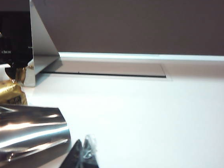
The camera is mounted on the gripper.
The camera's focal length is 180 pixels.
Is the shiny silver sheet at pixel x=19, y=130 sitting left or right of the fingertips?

left

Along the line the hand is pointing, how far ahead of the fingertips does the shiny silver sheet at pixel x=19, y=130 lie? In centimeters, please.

12.7 centimeters

